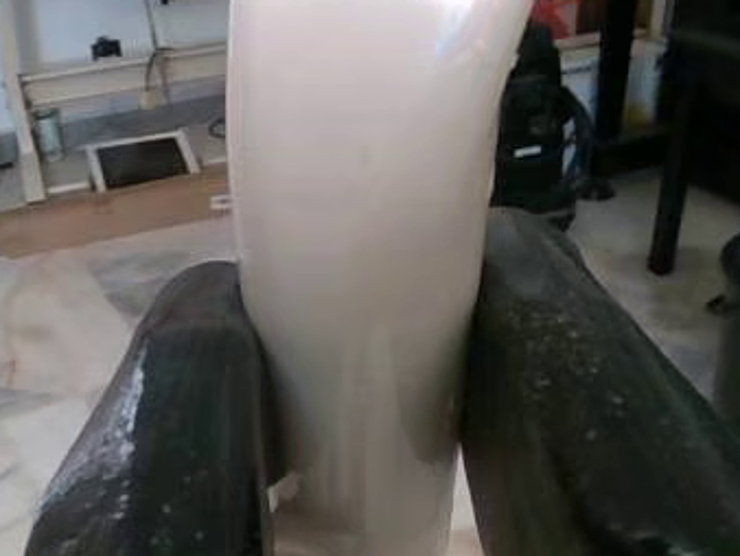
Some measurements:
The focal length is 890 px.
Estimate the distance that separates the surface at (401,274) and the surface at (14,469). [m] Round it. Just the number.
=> 1.25
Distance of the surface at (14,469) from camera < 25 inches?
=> No
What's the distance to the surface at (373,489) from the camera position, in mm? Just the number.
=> 84
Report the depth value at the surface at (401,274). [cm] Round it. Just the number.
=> 7
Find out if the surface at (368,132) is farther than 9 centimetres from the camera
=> No
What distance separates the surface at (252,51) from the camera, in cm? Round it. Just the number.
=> 7
